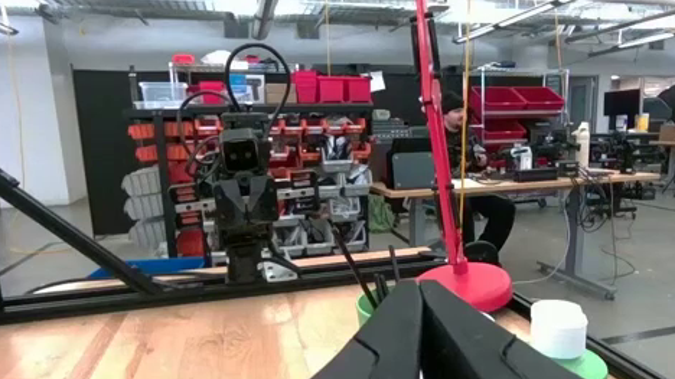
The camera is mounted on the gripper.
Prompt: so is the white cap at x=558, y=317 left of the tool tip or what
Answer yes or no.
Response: no

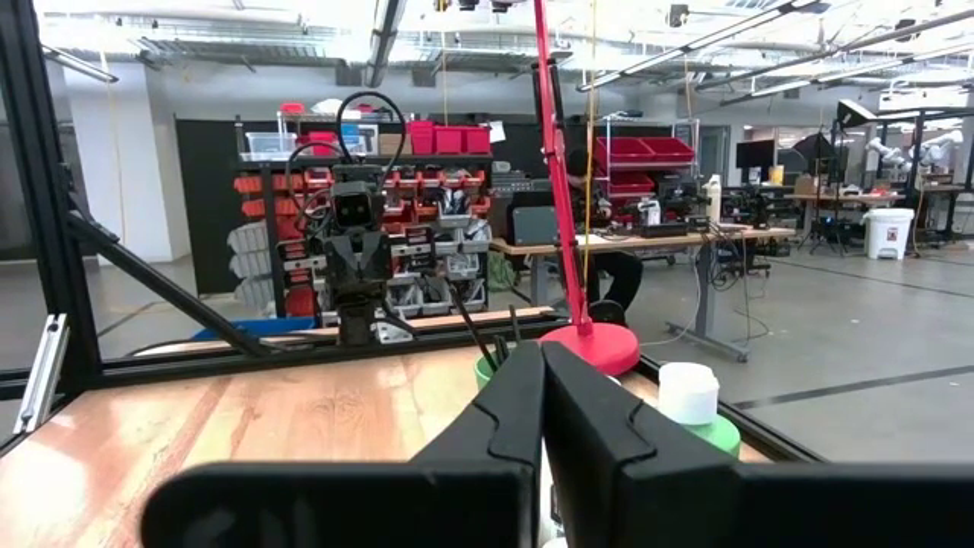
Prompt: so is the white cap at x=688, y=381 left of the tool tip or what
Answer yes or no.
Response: no

